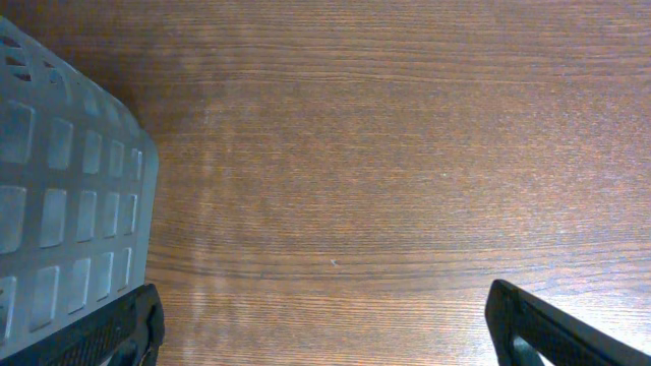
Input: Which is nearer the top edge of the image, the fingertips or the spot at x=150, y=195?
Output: the spot at x=150, y=195
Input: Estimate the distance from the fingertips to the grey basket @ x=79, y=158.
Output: 155 mm
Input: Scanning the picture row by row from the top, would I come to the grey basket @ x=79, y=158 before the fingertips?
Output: yes
